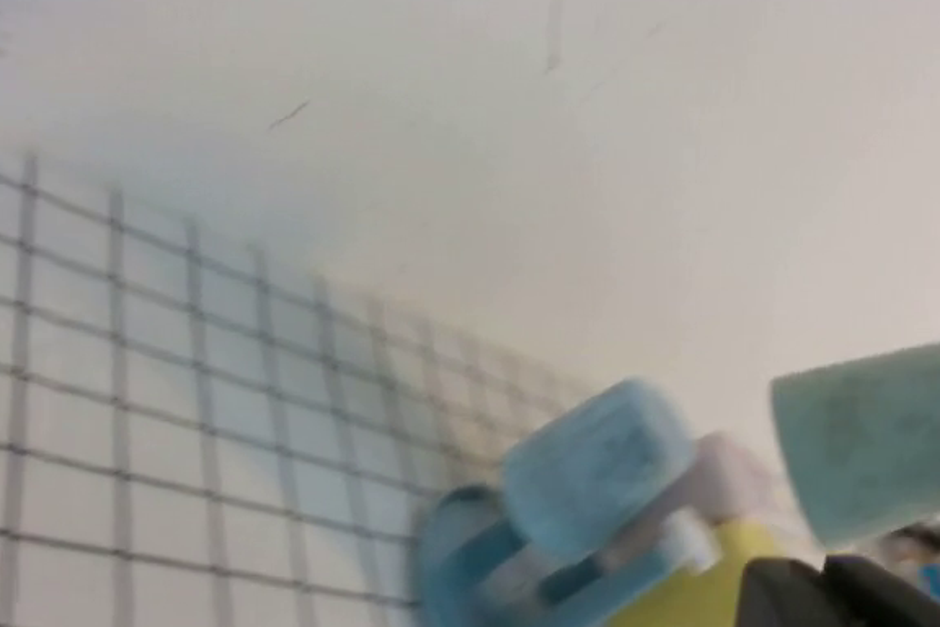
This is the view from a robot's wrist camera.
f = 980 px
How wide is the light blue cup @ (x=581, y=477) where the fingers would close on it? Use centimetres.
It's about 6.5 centimetres across.
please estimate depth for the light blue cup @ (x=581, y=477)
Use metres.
The camera is 0.523 metres from the light blue cup @ (x=581, y=477).
